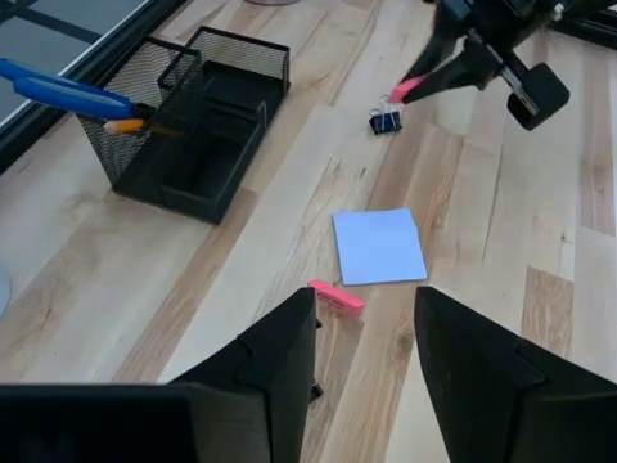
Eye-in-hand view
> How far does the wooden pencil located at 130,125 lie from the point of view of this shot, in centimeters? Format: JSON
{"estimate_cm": 29.6}
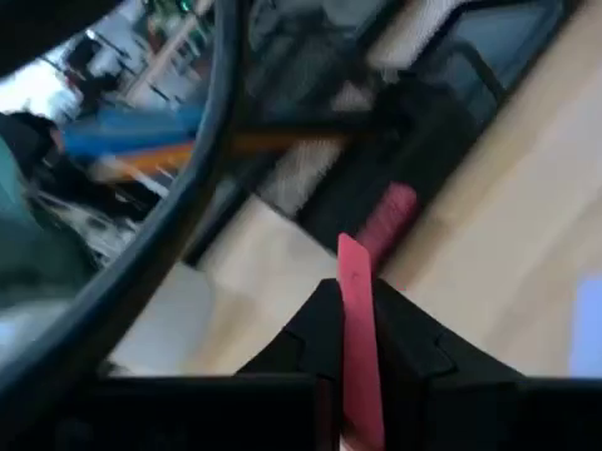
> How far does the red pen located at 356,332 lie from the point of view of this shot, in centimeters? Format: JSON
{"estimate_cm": 8.0}
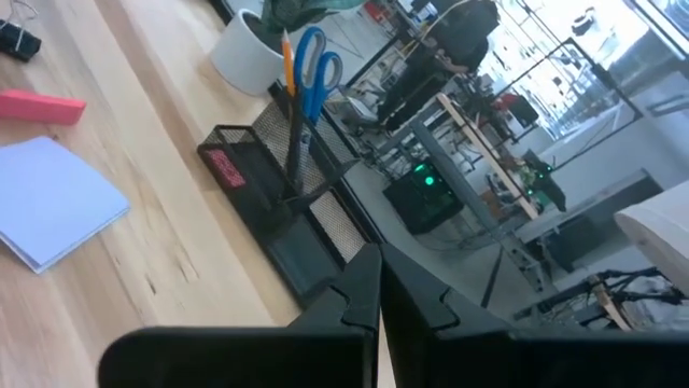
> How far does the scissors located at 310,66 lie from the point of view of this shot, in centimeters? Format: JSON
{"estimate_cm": 37.1}
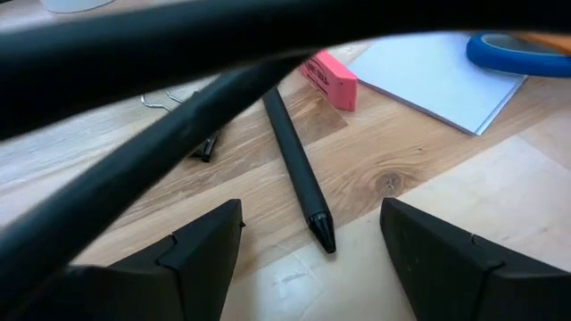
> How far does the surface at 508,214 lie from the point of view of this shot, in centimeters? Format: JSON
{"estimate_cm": 9.7}
